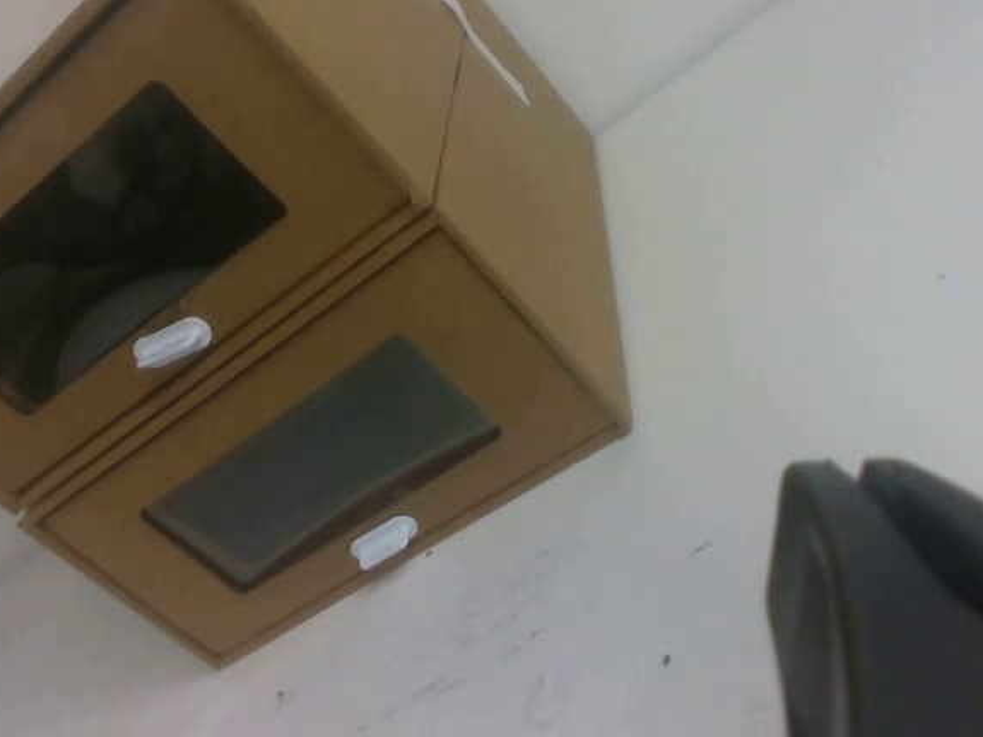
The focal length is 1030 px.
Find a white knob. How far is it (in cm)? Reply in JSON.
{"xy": [187, 336], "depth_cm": 45.2}
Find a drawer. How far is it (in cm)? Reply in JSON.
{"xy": [416, 402], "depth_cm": 47.1}
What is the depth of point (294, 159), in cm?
40.8
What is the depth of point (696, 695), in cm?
34.4
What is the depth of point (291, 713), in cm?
50.8
